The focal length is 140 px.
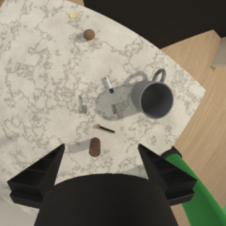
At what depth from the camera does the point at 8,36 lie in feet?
0.933

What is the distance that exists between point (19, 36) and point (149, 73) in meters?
0.391

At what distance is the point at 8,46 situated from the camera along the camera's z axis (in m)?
0.293

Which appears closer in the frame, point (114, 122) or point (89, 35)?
point (89, 35)

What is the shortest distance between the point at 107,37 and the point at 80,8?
0.117 metres

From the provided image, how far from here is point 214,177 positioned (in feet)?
6.002

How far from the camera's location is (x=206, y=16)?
406mm

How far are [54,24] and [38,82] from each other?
0.170 m

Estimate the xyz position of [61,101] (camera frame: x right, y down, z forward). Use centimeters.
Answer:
(-14.1, -3.3, 35.5)

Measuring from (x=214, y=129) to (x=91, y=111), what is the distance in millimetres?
1890

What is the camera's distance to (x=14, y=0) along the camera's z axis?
0.821 feet

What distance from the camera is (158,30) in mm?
792

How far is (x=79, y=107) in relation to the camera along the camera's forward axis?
0.364 m

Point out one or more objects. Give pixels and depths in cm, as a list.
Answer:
- bolt (104, 128): 37.7 cm
- battery (109, 85): 34.7 cm
- mug (153, 96): 37.2 cm
- coin (73, 15): 29.5 cm
- ball (88, 34): 29.1 cm
- cylinder (95, 147): 33.4 cm

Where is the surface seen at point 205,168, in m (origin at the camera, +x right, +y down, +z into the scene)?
(1.486, 0.860, 1.720)

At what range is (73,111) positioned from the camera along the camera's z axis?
0.365m
